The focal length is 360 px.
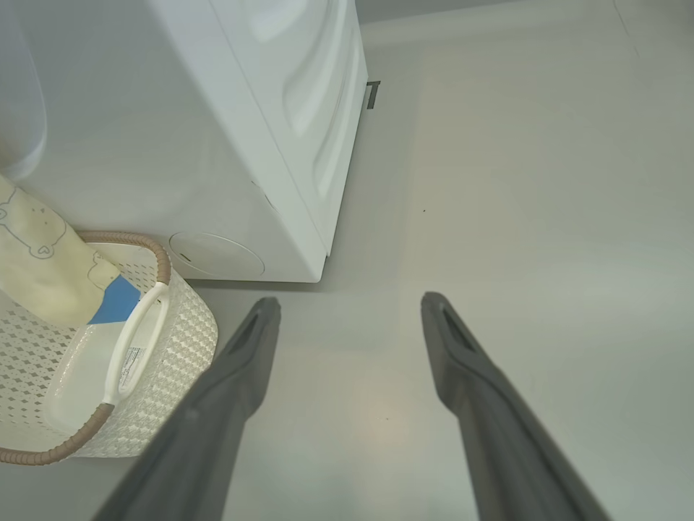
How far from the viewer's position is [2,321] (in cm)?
43.9

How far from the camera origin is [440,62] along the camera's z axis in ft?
2.159

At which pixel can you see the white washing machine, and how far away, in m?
[178,108], 0.235 m

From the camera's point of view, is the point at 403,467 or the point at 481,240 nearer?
the point at 403,467

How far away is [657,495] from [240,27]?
49.7 cm

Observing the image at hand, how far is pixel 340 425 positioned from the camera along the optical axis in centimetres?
37.4

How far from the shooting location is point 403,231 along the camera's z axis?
1.580ft

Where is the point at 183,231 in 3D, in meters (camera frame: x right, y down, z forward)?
(-0.172, -0.029, 0.378)

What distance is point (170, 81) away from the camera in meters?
0.217

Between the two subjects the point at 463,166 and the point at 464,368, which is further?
the point at 463,166

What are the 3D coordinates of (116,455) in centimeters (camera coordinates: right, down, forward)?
(-22.8, 19.4, 34.9)

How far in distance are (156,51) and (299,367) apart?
33.2 centimetres

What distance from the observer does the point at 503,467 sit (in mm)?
63

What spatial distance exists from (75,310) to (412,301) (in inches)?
15.73

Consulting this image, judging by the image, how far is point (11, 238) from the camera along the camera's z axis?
341 millimetres

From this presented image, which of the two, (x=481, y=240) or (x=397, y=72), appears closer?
(x=481, y=240)

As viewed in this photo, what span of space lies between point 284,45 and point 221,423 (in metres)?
0.342

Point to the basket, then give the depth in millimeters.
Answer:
[164, 362], 345 millimeters

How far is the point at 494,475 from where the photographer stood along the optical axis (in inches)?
2.54
